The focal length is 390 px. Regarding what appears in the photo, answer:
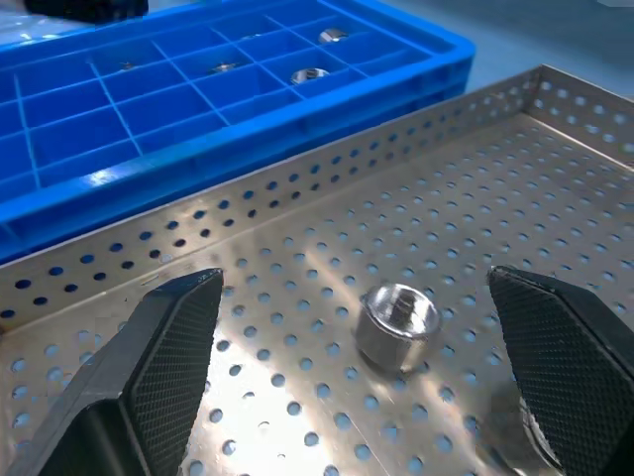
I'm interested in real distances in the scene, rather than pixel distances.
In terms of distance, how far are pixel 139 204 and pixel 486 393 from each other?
212 millimetres

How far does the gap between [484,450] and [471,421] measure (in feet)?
0.04

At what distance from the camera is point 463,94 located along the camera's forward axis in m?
0.30

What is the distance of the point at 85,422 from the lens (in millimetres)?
54

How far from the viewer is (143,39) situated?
1.252 feet

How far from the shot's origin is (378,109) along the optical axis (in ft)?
0.95

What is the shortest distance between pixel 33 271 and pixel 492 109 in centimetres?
35.1

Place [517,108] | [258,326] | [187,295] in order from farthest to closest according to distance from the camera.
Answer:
[517,108]
[258,326]
[187,295]

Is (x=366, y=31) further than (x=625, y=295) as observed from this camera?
Yes

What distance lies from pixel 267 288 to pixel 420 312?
0.09 meters

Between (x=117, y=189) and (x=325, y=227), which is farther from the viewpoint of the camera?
(x=325, y=227)

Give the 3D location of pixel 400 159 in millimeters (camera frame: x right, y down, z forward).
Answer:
(68, -63, 302)

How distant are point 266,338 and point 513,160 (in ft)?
0.78

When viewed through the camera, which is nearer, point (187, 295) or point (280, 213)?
point (187, 295)

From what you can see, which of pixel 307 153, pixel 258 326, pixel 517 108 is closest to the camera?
pixel 258 326

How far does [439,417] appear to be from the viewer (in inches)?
6.94

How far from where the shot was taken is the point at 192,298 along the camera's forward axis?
0.268 feet

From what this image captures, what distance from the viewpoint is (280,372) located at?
0.19 metres

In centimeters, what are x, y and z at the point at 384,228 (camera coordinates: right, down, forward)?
(4.8, -0.8, 25.9)

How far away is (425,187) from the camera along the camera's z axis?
285 mm

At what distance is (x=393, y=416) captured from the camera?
0.18m

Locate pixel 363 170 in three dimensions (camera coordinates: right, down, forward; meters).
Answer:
(0.037, -0.052, 0.288)

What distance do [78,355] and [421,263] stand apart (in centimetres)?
20.0
